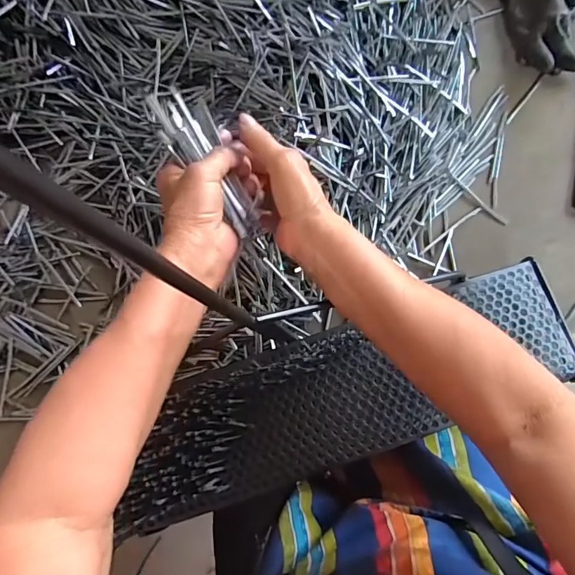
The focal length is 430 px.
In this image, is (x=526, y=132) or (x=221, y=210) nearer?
(x=221, y=210)

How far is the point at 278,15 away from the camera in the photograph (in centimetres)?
55.4

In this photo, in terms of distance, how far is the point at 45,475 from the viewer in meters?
0.277

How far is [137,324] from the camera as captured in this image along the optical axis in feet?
1.082

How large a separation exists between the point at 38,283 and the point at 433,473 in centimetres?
57.8

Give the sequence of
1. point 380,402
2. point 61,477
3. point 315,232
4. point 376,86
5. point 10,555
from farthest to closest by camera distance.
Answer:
1. point 376,86
2. point 380,402
3. point 315,232
4. point 61,477
5. point 10,555

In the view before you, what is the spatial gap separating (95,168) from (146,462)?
409 mm

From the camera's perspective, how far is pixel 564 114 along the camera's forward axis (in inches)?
21.97

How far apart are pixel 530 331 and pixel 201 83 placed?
512 mm

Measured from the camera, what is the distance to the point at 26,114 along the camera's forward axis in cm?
63.8

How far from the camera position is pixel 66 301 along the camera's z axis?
2.058ft

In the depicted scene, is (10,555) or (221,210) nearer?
(10,555)

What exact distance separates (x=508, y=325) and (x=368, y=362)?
0.158m

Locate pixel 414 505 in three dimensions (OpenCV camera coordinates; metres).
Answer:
(0.153, 0.262, 0.495)

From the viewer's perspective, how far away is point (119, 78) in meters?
0.631

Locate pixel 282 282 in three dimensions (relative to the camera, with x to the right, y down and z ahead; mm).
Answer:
(-4, -4, 539)

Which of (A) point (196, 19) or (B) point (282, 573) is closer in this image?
(B) point (282, 573)

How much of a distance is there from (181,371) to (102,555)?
28.9cm

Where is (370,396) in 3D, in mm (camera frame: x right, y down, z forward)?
(91, 118, 454)

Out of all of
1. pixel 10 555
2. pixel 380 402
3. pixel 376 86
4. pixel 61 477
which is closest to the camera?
pixel 10 555

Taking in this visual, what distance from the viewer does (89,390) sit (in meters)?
0.305

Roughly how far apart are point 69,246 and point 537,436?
61.7cm

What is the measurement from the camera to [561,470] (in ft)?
0.793
